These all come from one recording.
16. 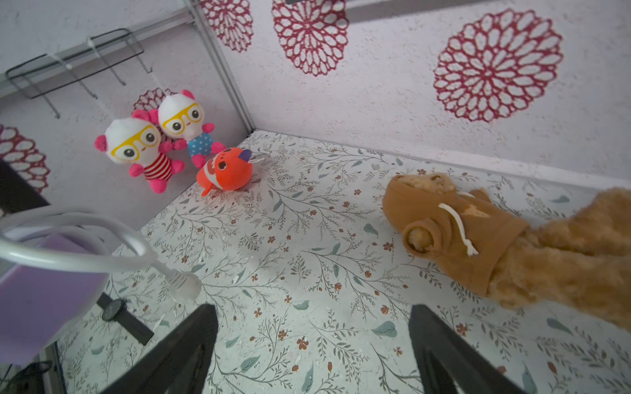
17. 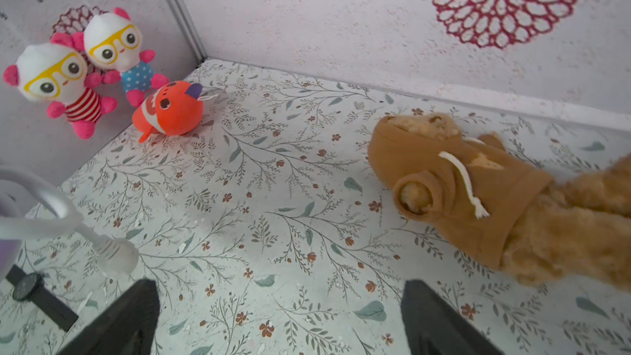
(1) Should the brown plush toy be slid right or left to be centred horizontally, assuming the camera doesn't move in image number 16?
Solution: Left
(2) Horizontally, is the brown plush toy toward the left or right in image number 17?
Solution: Right
